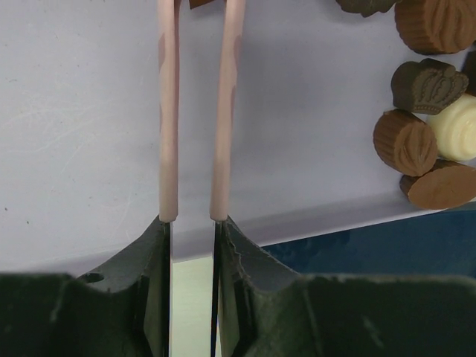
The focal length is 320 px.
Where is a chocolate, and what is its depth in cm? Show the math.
Position in the image: (428, 85)
Edge pixels: (422, 113), (435, 60)
Apparent size = sqrt((435 - 422)^2 + (113 - 60)^2) = 55 px
Physical size: about 2.2 cm
Distance = focal length * physical size / apparent size = 320 * 2.2 / 55 = 12.8 cm
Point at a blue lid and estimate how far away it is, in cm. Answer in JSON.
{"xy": [454, 242], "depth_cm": 20.4}
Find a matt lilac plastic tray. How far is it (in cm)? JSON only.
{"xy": [21, 78], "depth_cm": 13.5}
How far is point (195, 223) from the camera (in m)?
0.177
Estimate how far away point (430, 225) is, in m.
0.195
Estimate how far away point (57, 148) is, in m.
0.151
